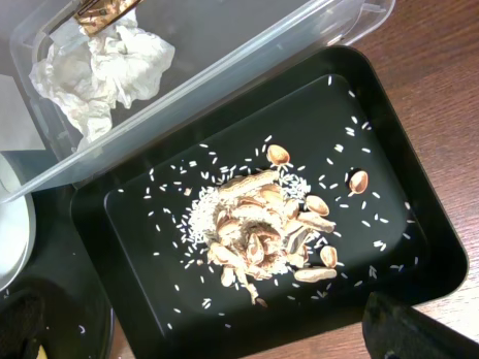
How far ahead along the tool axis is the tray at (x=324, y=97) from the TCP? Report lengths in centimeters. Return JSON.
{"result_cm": 20.5}
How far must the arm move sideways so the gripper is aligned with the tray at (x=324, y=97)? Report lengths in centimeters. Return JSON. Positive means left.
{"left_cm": -9.9}
